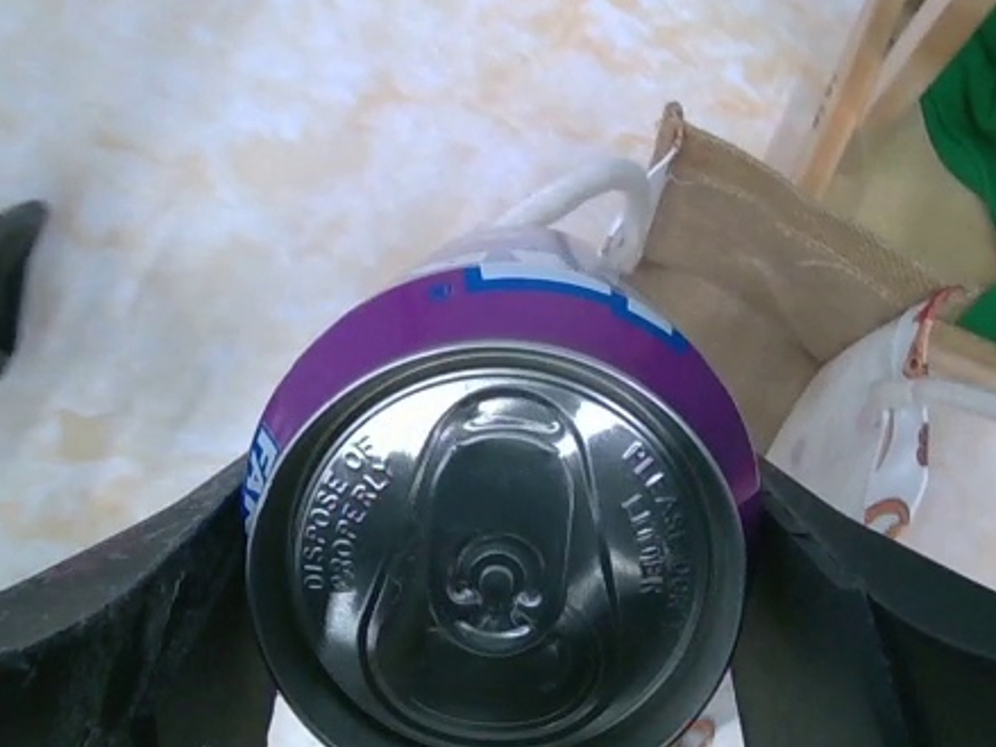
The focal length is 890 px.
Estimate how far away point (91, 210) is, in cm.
49.5
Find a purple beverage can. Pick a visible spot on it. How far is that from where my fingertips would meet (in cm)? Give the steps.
Where the fingertips would meet: at (515, 448), depth ≈ 14.9 cm
Purple beverage can: at (500, 468), depth ≈ 10.1 cm
Ahead = object depth − fingertip depth = 10.1 − 14.9 = -4.8 cm
Right of the fingertips ≈ -0.1 cm
Down from the fingertips ≈ -0.4 cm
Distance = √(ahead² + right² + down²) = √((-4.8)² + (-0.1)² + (-0.4)²) = 4.8 cm
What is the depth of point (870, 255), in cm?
34.6
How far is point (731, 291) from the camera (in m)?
0.48
